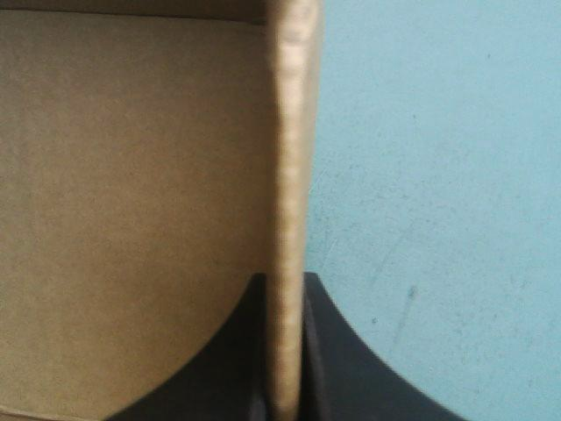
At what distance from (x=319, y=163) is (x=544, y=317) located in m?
0.21

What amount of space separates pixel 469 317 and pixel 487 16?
0.849 ft

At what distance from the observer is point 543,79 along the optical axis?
37.8 cm

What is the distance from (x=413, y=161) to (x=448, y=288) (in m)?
0.11

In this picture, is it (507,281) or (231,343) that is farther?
(507,281)

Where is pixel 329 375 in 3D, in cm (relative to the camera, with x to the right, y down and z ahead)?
(0.8, 3.1, 7.3)

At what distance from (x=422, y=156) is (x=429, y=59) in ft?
0.28

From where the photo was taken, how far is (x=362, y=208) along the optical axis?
35.5 cm

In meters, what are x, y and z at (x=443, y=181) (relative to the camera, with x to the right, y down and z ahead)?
(0.137, -0.008, 0.361)

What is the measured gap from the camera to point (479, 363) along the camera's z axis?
0.34 m

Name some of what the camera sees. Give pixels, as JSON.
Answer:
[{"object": "wall", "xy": [289, 175]}]

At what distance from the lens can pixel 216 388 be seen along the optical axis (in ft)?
0.22

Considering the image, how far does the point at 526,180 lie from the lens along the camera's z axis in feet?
1.19

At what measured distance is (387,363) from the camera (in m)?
0.33

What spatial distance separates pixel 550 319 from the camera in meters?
0.34

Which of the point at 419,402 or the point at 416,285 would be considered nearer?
the point at 419,402

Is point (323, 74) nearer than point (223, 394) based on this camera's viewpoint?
No

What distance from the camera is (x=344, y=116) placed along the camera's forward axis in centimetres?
36.6
